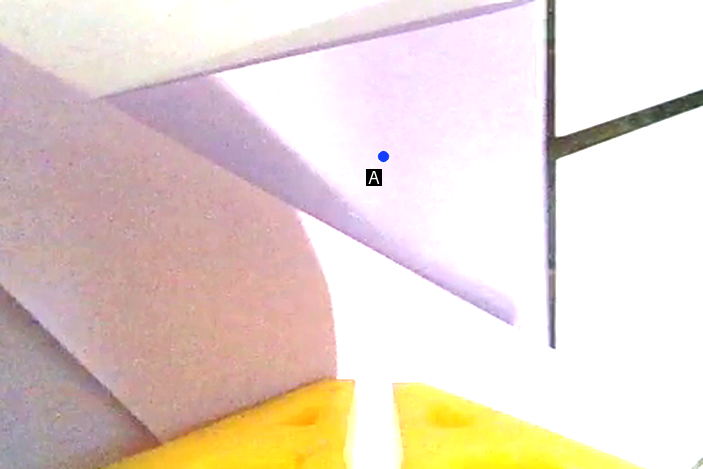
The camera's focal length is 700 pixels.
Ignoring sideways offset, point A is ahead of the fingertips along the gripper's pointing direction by 0.017 meters.
